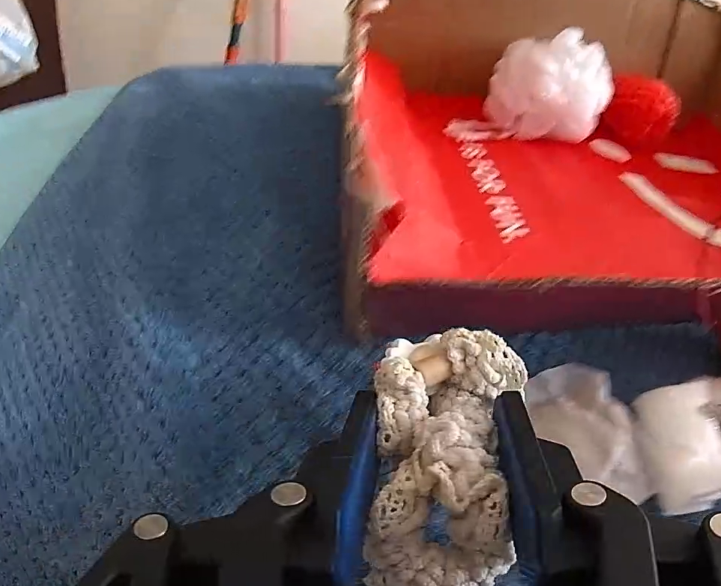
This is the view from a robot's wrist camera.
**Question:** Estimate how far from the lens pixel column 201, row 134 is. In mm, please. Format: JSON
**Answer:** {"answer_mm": 281}

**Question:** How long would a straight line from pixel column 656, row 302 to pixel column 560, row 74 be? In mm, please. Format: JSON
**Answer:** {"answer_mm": 193}

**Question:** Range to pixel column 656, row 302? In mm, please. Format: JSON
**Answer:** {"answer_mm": 150}

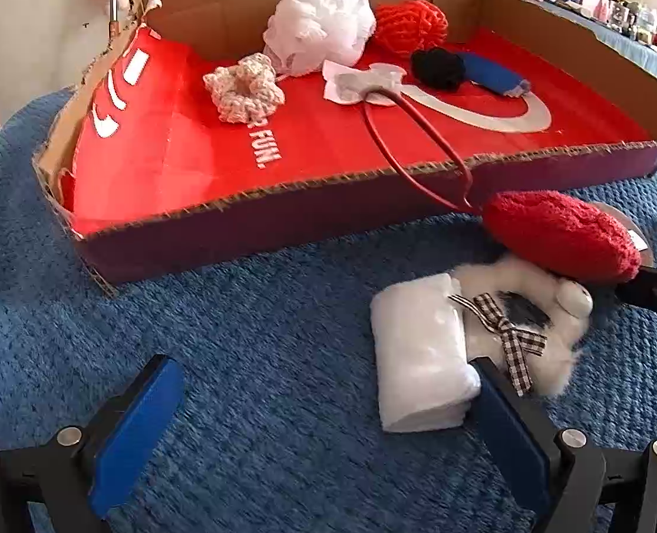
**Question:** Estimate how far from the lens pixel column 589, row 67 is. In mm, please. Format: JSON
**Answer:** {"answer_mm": 212}

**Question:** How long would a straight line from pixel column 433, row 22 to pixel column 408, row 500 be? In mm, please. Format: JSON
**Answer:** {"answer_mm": 323}

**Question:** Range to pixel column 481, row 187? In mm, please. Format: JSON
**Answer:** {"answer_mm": 128}

